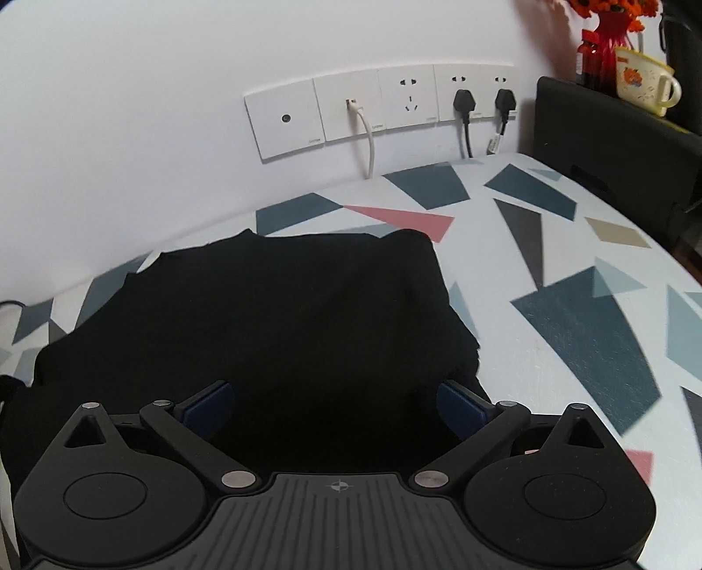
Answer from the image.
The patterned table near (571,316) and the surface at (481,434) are twenty-one centimetres apart.
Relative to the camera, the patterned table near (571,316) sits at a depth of twenty-one centimetres.
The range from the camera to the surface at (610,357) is eighteen centimetres.
